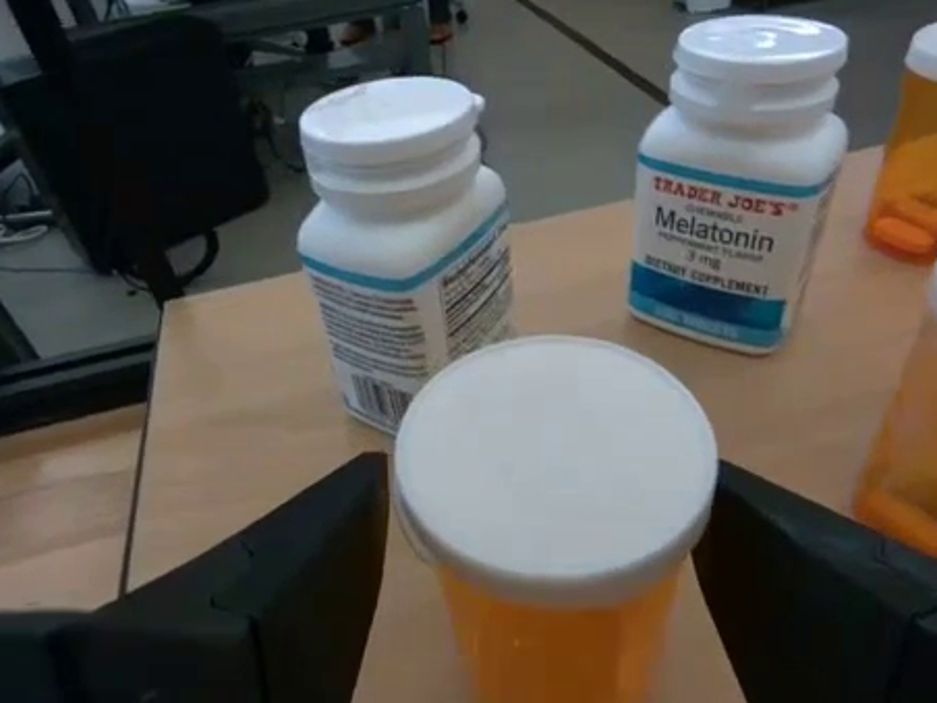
### How much distance separates the camera from the orange bottle in mm?
83

